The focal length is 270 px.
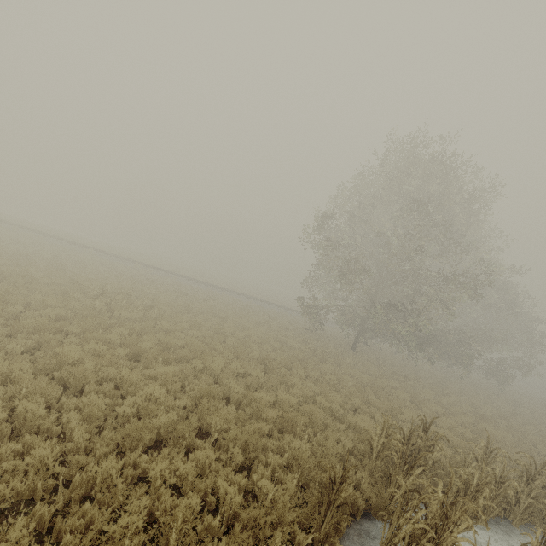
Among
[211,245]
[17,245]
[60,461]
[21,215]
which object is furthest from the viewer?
[211,245]

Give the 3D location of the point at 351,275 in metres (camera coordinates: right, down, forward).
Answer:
(5.79, 0.16, 20.02)

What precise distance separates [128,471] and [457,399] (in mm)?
20454

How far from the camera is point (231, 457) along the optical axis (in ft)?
21.0

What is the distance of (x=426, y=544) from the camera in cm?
490

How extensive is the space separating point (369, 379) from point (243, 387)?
9.72 metres

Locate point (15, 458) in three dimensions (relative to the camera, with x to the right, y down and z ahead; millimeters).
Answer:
(-3971, 2865, 4215)

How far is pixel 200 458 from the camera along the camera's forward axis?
5531mm

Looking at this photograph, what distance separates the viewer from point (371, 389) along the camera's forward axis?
1424cm

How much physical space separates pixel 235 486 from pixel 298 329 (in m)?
20.3

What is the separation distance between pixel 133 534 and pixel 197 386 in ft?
15.4

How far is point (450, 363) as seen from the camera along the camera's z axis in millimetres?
27453

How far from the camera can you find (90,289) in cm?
1406

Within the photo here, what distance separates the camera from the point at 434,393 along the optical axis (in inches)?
695

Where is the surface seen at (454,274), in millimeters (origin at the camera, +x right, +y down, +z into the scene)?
(11507, 81, 17328)

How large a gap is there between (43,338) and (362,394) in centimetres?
1298

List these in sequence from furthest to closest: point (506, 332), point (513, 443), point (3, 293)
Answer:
point (506, 332)
point (513, 443)
point (3, 293)

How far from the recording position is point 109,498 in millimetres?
4312

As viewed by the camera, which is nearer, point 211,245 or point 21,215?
point 21,215

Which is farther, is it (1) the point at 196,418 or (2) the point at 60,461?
(1) the point at 196,418

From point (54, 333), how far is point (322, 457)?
365 inches

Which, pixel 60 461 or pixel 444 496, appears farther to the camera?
pixel 444 496

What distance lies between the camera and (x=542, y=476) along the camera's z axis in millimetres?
8234
